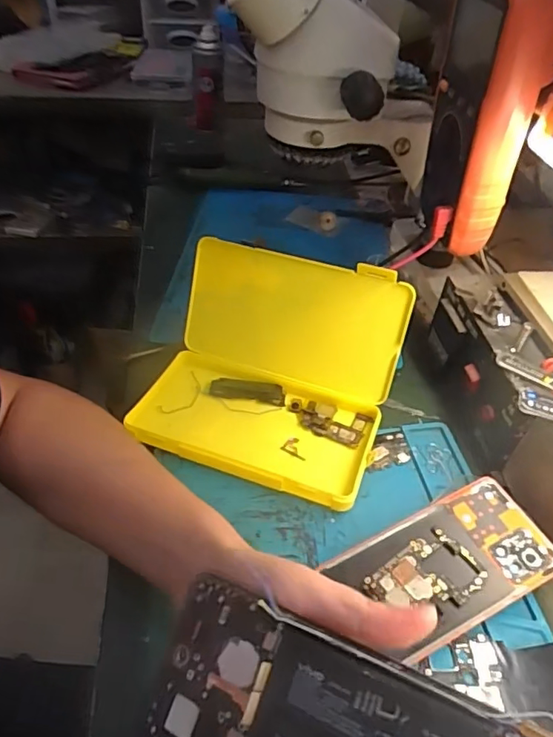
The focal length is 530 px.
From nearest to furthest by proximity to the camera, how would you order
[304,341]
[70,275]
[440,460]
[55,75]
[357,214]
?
[440,460]
[304,341]
[357,214]
[55,75]
[70,275]

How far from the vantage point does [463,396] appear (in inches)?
17.79

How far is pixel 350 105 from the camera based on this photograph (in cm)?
43.1

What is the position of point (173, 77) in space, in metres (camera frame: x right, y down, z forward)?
(-0.190, -0.538, 0.987)

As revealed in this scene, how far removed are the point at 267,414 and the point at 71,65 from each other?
2.980 feet

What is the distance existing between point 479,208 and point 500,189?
18 millimetres

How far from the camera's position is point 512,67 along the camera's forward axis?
316 millimetres

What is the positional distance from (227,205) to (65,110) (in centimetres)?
44.6

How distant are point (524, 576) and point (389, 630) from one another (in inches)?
6.47

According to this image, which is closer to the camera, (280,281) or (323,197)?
(280,281)

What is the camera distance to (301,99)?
46.2 centimetres

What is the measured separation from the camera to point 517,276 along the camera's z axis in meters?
0.464

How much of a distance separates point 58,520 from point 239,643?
17.3 cm

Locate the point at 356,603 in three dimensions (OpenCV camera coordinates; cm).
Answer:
(3.5, 10.3, 23.4)

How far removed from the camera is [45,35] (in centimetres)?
108.1

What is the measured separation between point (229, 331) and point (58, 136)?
1.063 metres

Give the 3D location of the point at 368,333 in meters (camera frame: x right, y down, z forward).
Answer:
(0.082, -0.032, 0.479)

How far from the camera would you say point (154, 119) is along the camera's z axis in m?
0.928

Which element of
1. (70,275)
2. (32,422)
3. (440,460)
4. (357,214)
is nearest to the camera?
(32,422)

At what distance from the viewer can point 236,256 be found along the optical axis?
0.463m

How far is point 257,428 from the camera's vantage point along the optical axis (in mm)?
450

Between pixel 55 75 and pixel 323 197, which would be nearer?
pixel 323 197

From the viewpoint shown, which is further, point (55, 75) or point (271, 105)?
point (55, 75)
